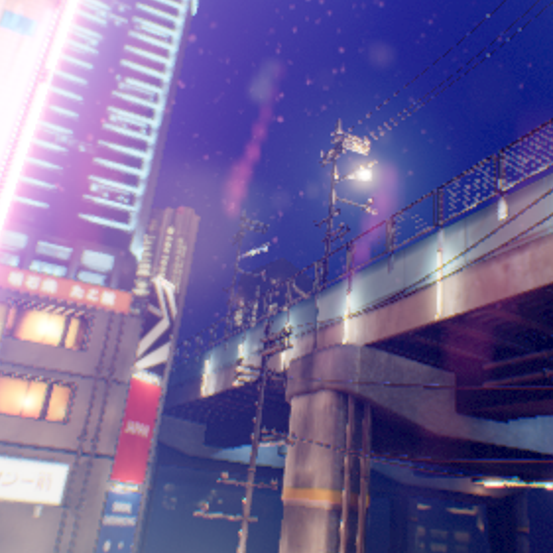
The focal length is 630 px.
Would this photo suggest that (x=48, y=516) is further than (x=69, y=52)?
No

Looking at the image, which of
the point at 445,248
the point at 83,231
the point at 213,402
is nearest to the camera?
the point at 445,248

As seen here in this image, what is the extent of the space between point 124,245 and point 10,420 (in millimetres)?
34011

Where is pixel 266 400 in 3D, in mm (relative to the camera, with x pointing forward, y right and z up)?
(33256, -446, -6033)

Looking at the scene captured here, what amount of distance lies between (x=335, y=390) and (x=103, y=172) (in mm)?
46334

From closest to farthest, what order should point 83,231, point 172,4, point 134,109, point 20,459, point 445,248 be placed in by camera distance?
point 445,248
point 20,459
point 83,231
point 134,109
point 172,4

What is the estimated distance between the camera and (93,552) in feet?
89.3

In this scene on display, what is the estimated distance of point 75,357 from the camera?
2826cm

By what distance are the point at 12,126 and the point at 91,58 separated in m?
63.0

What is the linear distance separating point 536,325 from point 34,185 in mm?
51053

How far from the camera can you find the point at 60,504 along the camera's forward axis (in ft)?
87.1

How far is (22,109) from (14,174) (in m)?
0.61

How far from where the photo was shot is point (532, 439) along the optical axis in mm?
21805

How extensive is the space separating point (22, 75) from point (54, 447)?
78.5ft

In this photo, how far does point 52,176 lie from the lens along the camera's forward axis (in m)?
58.1

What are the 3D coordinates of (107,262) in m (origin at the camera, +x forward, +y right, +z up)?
(58.32, -15.35, 1.69)

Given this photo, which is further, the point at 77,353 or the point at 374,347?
the point at 77,353

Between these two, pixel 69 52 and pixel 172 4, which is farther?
pixel 172 4

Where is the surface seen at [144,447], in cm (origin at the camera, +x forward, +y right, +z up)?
(3037, -598, -755)

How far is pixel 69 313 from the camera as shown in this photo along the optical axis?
29137 millimetres

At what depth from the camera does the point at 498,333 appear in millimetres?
17739

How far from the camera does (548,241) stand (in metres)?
13.7

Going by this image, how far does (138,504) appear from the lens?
29985mm
